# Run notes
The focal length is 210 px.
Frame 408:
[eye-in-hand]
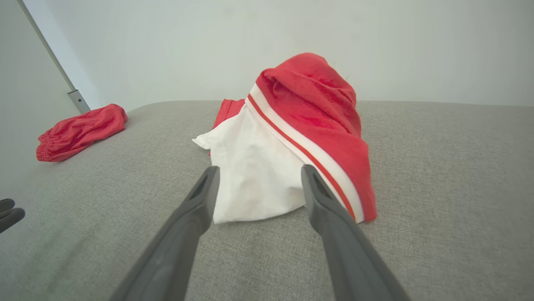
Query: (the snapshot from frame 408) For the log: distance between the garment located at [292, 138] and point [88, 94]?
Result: 1209 mm
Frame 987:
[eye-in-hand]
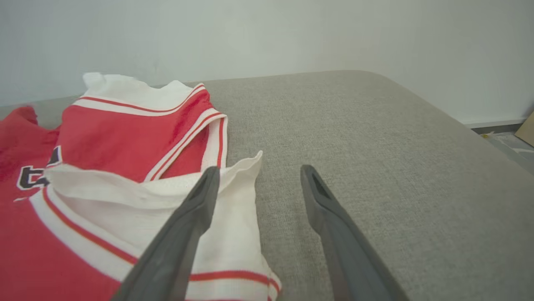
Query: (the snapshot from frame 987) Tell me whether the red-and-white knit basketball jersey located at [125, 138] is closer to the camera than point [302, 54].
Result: Yep
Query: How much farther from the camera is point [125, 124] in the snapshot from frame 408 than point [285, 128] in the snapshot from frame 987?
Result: 232 mm
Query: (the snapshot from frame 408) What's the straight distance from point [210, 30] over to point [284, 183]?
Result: 618 mm
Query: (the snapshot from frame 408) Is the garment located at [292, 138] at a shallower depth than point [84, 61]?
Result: Yep
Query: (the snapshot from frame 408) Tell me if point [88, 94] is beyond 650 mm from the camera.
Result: Yep
